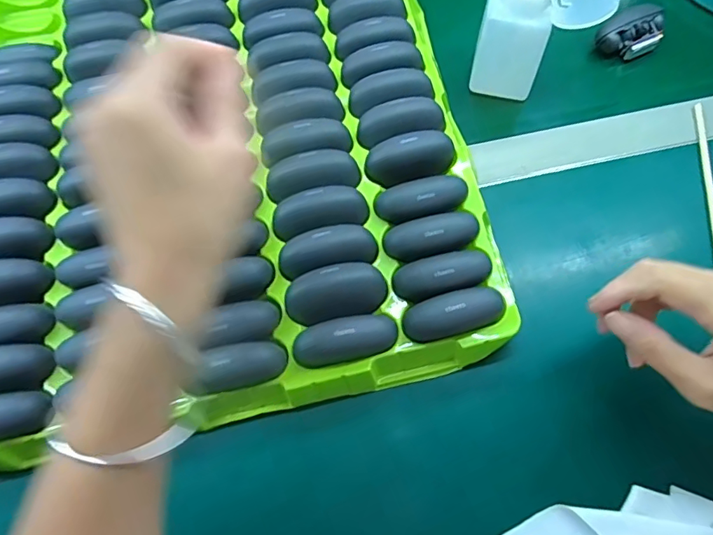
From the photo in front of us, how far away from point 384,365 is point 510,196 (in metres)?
0.174

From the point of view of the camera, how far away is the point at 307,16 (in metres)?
0.414

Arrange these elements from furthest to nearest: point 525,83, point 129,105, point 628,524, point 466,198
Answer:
point 525,83, point 466,198, point 628,524, point 129,105

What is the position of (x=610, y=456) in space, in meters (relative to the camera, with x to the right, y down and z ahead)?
(0.166, 0.124, 0.297)

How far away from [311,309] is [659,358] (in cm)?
21.6

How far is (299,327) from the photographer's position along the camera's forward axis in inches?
13.10

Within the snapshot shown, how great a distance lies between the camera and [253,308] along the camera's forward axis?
0.331 metres

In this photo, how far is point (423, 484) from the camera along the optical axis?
1.028 ft

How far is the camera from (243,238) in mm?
352

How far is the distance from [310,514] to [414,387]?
0.107 meters

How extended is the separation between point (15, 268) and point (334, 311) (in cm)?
22.1

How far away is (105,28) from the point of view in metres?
0.438

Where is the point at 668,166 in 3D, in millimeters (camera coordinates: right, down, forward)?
(261, -84, 379)

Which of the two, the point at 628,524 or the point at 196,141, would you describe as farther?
the point at 628,524

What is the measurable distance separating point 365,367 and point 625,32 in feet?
1.208

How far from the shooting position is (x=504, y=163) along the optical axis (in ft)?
1.275

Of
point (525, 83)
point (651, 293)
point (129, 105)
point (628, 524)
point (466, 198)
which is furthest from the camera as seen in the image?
point (525, 83)

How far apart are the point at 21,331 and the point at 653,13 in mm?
553

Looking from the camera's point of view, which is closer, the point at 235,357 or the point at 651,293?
the point at 651,293

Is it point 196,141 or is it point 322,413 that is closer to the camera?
point 196,141

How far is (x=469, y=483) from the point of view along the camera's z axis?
309 millimetres

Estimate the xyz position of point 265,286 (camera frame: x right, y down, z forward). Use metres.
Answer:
(-0.062, 0.014, 0.341)

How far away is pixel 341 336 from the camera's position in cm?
30.4
